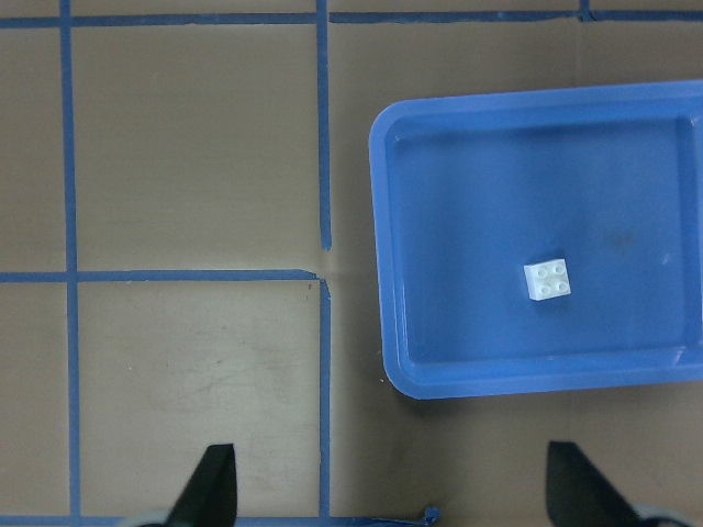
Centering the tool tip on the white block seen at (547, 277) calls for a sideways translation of 16 cm to the right.
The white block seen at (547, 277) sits 46 cm from the camera.
